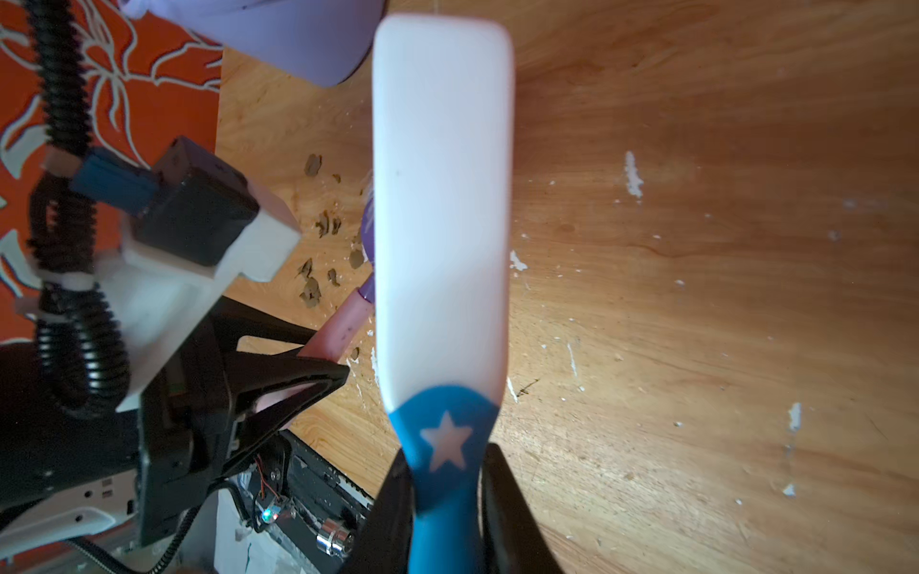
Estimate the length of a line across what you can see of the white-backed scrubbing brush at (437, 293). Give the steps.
Actual size ≈ 2.7 cm
Edges: (376, 293), (508, 294)
Apparent size = √((508 - 376)² + (294 - 293)²) = 132 px
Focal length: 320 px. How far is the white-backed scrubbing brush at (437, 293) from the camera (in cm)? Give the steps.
Distance from the camera = focal length · actual size / apparent size = 320 · 2.7 / 132 = 6.5 cm
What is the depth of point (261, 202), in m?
0.128
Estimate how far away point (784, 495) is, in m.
0.155
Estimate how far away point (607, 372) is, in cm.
20.3
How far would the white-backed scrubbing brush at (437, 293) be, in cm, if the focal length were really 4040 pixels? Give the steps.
Distance from the camera = focal length · actual size / apparent size = 4040 · 2.7 / 132 = 82.6 cm
